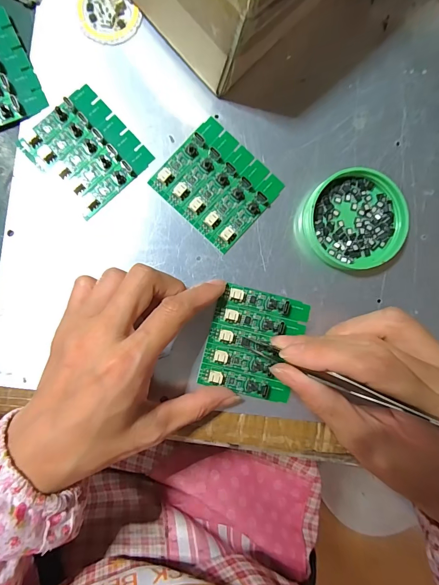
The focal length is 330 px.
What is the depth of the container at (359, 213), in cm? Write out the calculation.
Opposite edges: (296, 221), (409, 221)
Actual span ~ 7.4 cm
Apparent span = 409 - 296 = 113 px
Distance = focal length * actual span / apparent span = 330 * 7.4 / 113 = 21.6 cm
